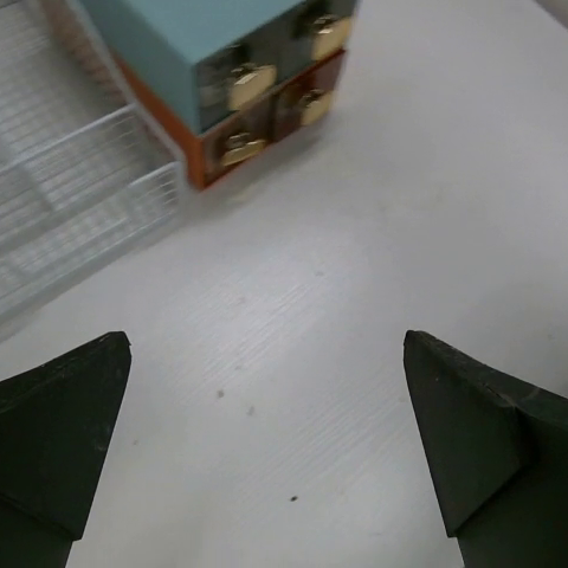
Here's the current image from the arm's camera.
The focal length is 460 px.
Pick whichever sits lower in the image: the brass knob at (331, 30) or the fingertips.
the fingertips
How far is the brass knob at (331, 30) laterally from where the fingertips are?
right by 44 mm
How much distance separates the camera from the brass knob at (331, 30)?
roughly 336 mm
